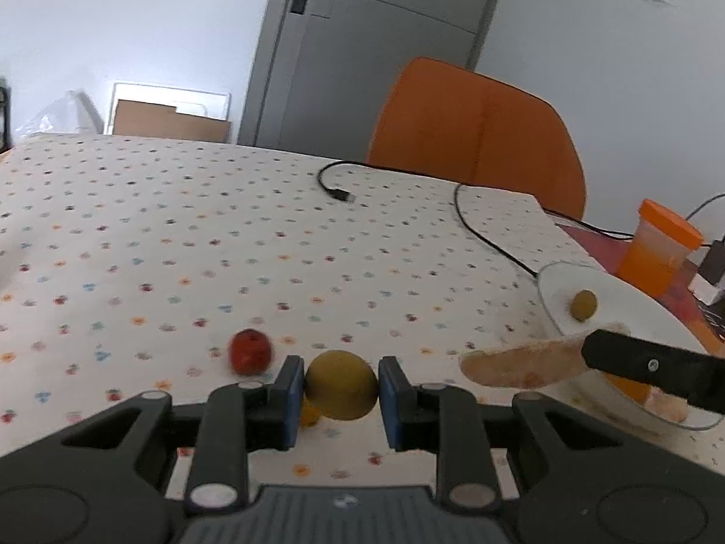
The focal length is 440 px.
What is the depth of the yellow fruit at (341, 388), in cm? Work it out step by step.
True size ≈ 2.3 cm
Endpoints: (341, 350), (341, 420)
Size in the image = 420 - 350 = 70 px
Distance = focal length × true size / size in the image = 440 × 2.3 / 70 = 14.5 cm
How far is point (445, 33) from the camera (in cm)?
158.5
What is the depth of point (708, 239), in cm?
74.1
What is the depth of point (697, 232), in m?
0.452
